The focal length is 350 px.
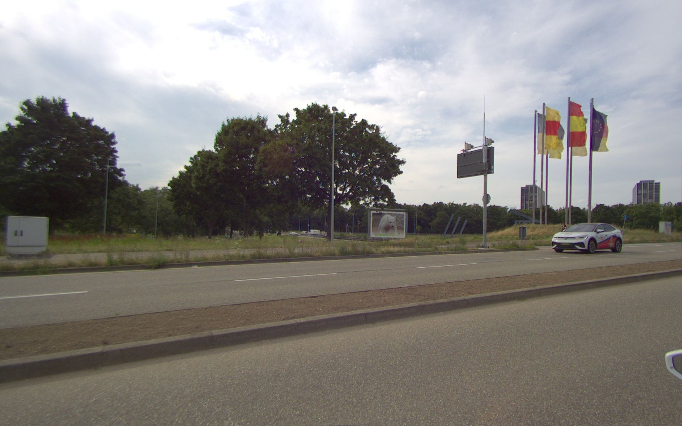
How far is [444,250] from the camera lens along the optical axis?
57.6 feet

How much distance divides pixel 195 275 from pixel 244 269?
157 cm

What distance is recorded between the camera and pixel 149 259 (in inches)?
446

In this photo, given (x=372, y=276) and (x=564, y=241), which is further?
(x=564, y=241)

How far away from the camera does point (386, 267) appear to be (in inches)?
416

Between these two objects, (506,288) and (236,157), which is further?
(236,157)

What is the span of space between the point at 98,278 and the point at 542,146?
6378 cm

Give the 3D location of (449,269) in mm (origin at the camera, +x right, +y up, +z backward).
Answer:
(3129, -1527, -10344)

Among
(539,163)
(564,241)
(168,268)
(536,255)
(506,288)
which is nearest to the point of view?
(506,288)

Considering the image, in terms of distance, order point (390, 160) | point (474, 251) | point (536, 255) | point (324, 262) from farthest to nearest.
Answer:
1. point (390, 160)
2. point (474, 251)
3. point (536, 255)
4. point (324, 262)

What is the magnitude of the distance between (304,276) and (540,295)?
206 inches

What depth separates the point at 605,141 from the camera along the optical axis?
2118 inches

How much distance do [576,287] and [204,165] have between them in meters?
37.6

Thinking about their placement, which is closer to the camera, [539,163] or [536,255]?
[536,255]

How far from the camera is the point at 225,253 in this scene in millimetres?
13036

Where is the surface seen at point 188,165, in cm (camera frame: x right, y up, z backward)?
(-1983, 610, -4456)

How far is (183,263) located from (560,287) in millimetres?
11077

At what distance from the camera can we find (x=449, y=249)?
1833 centimetres

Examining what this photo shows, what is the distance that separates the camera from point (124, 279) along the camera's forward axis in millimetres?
8357

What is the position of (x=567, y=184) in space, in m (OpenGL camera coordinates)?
(38.08, 5.03, -59.44)

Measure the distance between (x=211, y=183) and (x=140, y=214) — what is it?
4528 cm

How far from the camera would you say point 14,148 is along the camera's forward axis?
3358cm

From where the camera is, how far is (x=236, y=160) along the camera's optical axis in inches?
1382
